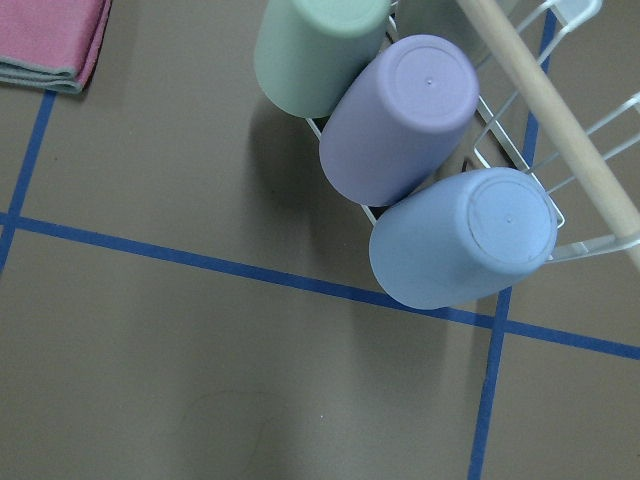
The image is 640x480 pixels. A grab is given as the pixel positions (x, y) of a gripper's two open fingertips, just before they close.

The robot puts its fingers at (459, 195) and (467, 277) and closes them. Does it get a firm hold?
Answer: No

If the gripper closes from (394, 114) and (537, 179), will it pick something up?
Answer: No

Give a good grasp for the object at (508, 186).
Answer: [[433, 164], [487, 315]]

